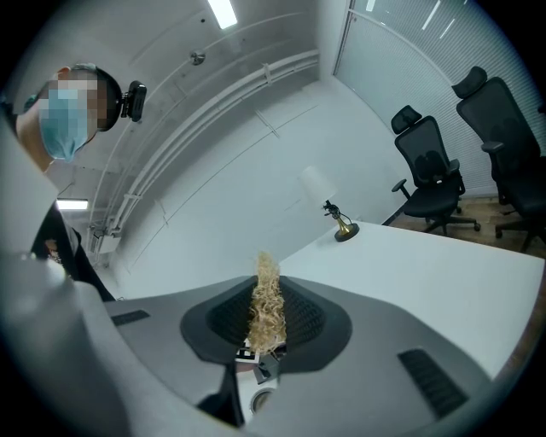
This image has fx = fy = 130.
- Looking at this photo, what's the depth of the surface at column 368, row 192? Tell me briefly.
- The distance between the lens and the surface at column 368, row 192 is 162.9 cm.
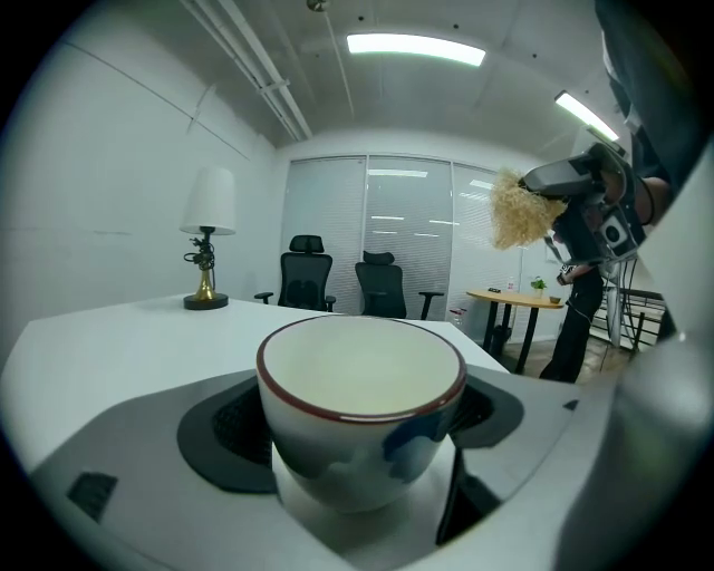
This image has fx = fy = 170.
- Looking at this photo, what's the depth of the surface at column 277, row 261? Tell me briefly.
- The distance between the lens and the surface at column 277, row 261 is 217.5 cm.
